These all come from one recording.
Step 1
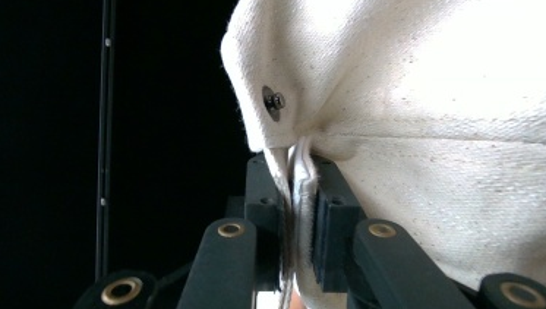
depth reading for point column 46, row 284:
1009 millimetres
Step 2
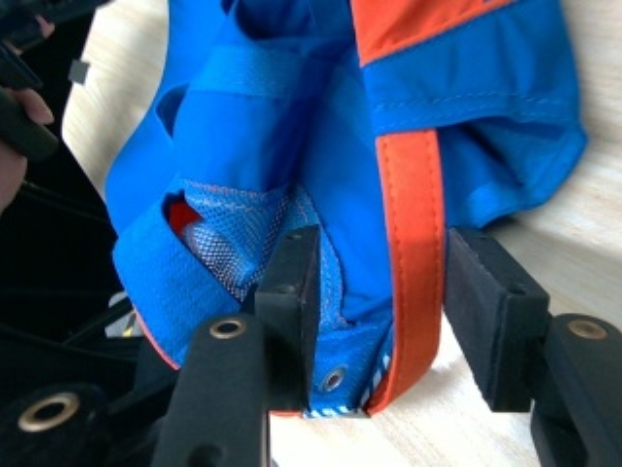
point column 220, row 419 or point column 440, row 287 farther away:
point column 440, row 287
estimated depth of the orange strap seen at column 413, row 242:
87 millimetres
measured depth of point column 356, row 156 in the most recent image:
142 millimetres
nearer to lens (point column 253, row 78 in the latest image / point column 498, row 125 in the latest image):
point column 498, row 125 in the latest image
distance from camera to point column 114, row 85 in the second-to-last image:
1033 millimetres
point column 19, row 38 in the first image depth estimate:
924 millimetres
